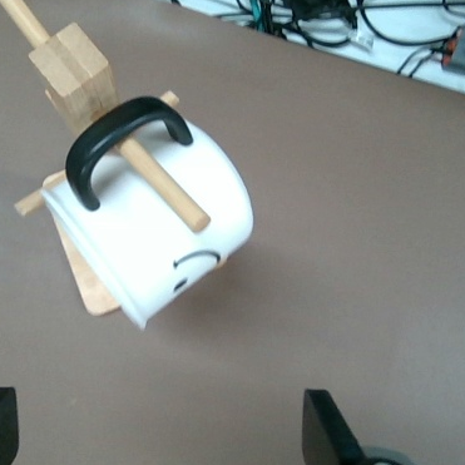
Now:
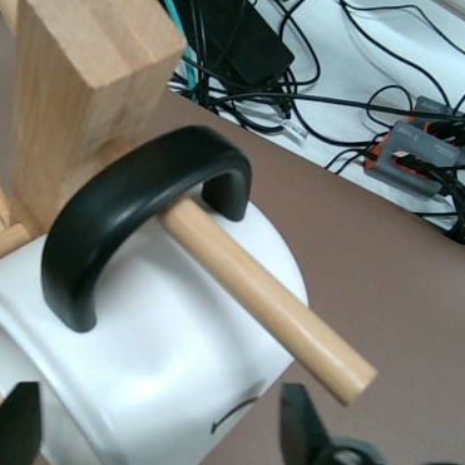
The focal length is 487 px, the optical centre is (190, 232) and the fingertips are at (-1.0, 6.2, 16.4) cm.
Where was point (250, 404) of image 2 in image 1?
[207, 256]
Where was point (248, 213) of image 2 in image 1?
[195, 139]
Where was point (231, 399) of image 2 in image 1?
[187, 249]
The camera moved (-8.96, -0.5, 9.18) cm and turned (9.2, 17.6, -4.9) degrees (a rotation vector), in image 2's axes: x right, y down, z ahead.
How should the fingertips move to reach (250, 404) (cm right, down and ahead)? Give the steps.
In image 1: (207, 256)
Lens distortion: small
Corrected for the turn = (207, 256) rotated by (-9.2, -17.6, 4.9) degrees = (47, 334)
Shift in x = 47 − 250 = -203 px
Pixels from centre = 47 − 190 = -143 px
Depth = (focal length × move right − pixels from centre × move ahead) / shift = (487 × (-8.96) − (-143) × 9.18) / (-203) = (-4363.52 − (-1312.74)) / (-203) = -3050.78 / (-203) = 15.0 cm
Right of the camera = (x − centre x) × depth / focal length = (250 − 190) × 15.0 / 487 = 1.8 cm
Down from the camera = (y − centre y) × depth / focal length = (404 − 232) × 15.0 / 487 = 5.3 cm
Offset = (right, down, depth) − fingertips = (1.8, 5.3, 15.0) − (-1.0, 6.2, 16.4) = (2.8, -0.9, -1.4) cm
Would the fingertips close on that exact spot? maybe
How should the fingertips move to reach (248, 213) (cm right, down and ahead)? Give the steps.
In image 1: (195, 139)
Lens distortion: small
Corrected for the turn = (195, 139) rotated by (-9.2, -17.6, 4.9) degrees = (47, 211)
Shift in x = 47 − 248 = -201 px
Pixels from centre = 47 − 190 = -143 px
Depth = (focal length × move right − pixels from centre × move ahead) / shift = (487 × (-8.96) − (-143) × 9.18) / (-201) = (-4363.52 − (-1312.74)) / (-201) = -3050.78 / (-201) = 15.2 cm
Right of the camera = (x − centre x) × depth / focal length = (248 − 190) × 15.2 / 487 = 1.8 cm
Down from the camera = (y − centre y) × depth / focal length = (213 − 232) × 15.2 / 487 = -0.6 cm
Offset = (right, down, depth) − fingertips = (1.8, -0.6, 15.2) − (-1.0, 6.2, 16.4) = (2.8, -6.8, -1.2) cm
Would the fingertips close on that exact spot? no
